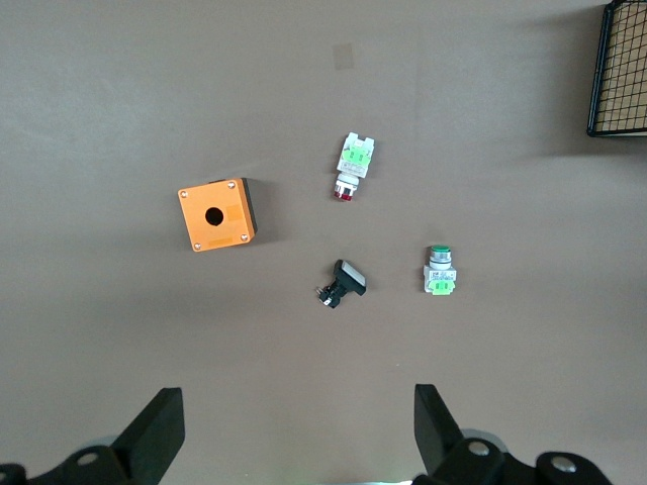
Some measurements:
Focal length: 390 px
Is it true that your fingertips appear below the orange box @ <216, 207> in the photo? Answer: Yes.
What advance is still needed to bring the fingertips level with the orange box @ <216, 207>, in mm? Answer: About 308 mm, forward only.
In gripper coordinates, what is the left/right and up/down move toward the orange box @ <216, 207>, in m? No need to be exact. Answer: It's 0.12 m to the left and 0.08 m up in the gripper's frame.
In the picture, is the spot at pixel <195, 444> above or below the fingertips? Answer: The spot at pixel <195, 444> appears below the fingertips in the picture.
